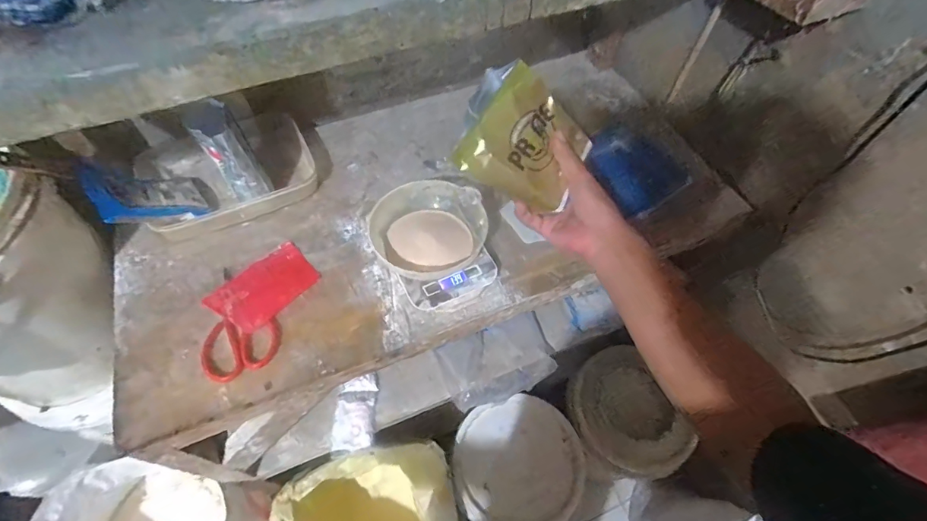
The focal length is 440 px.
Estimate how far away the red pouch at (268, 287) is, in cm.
66.5
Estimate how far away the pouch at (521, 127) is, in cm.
50.0
